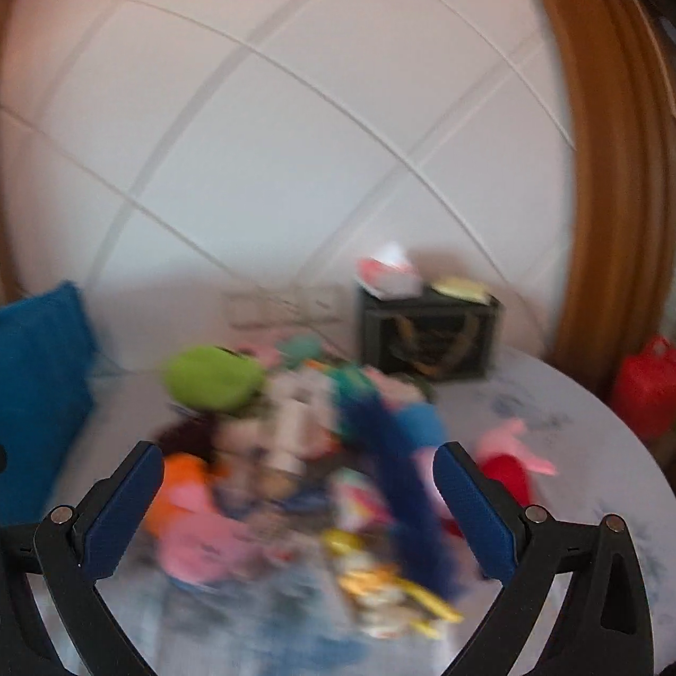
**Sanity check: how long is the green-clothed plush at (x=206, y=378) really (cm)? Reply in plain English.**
The longest side of the green-clothed plush at (x=206, y=378) is approximately 14.7 cm.

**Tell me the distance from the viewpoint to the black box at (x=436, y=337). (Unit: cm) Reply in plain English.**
Along the camera's viewing axis, the black box at (x=436, y=337) is 55.3 cm out.

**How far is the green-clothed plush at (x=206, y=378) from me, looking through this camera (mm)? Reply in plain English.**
Along the camera's viewing axis, the green-clothed plush at (x=206, y=378) is 440 mm out.

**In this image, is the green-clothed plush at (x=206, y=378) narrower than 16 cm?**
yes

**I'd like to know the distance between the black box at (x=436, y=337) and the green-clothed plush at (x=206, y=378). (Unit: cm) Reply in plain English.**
The 3D distance between the black box at (x=436, y=337) and the green-clothed plush at (x=206, y=378) comes to 39.8 cm.

